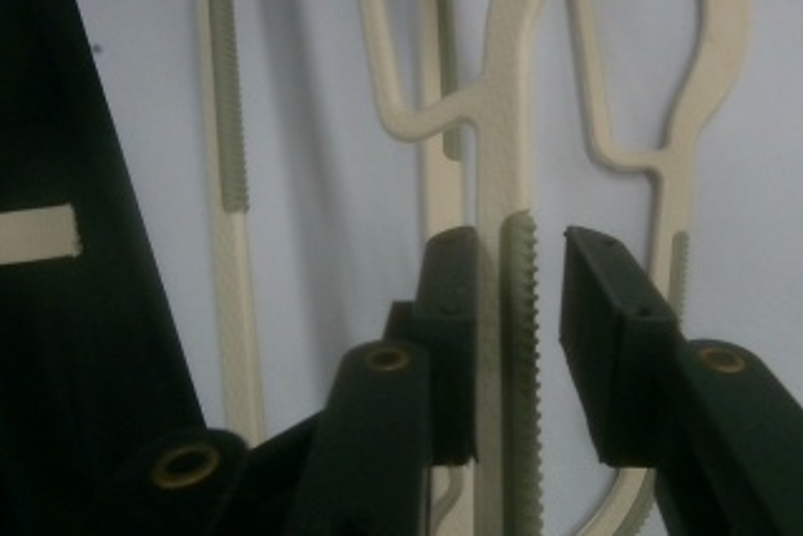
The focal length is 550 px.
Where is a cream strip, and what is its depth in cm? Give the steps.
Location: (13, 235)
Endpoints: (3, 211), (9, 263)
Apparent size = sqrt((9 - 3)^2 + (263 - 211)^2) = 52 px
Actual size: about 1.6 cm
Depth = focal length * actual size / apparent size = 550 * 1.6 / 52 = 16.9 cm
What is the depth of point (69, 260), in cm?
16.4
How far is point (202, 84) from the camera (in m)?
0.179
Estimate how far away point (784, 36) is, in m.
0.210
